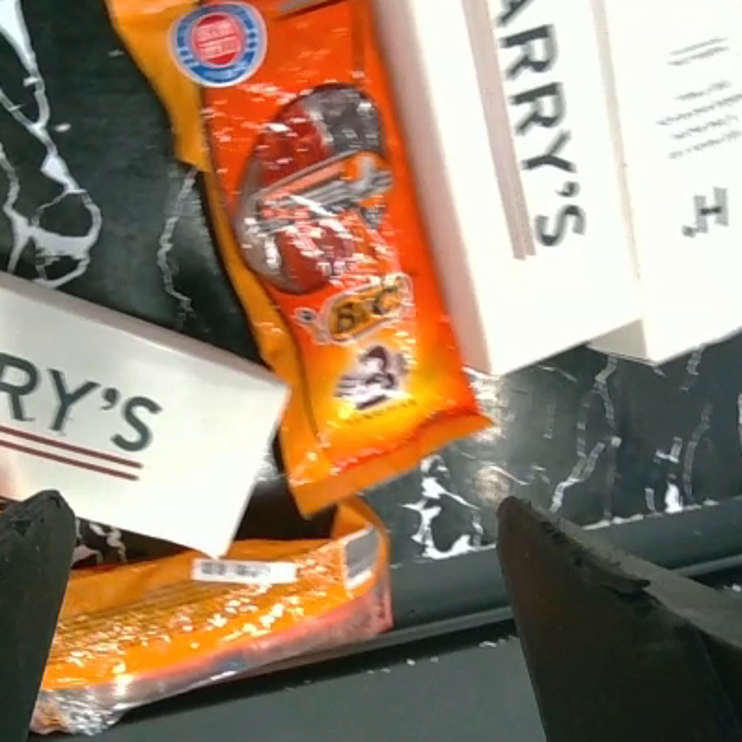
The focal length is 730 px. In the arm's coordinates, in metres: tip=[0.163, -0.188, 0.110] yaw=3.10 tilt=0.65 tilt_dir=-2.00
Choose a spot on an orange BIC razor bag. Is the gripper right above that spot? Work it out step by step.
Orange BIC razor bag: pixel (261, 60)
Where the gripper would land: (226, 421)
Offset right in the image ≈ 0.013 m
Offset up in the image ≈ 0.100 m
Image right, in the arm's axes = (cos(yaw), sin(yaw)) = (cos(3.10), sin(3.10)) = (-0.999, 0.042)
Image up, in the arm's axes = (-sin(yaw), cos(yaw)) = (-0.042, -0.999)
Move = offset right × image right + offset up × image up = 0.013 × (-0.999, 0.042) + 0.100 × (-0.042, -0.999) = (-0.017, -0.099) m
Goal = tip + move = (0.163, -0.188) + (-0.017, -0.099) = (0.146, -0.287) m
Distance to move = √((-0.017)² + (-0.099)²) = 0.100 m
Lined up (within 0.02 m)? 0.100 ≥ 0.02, so no
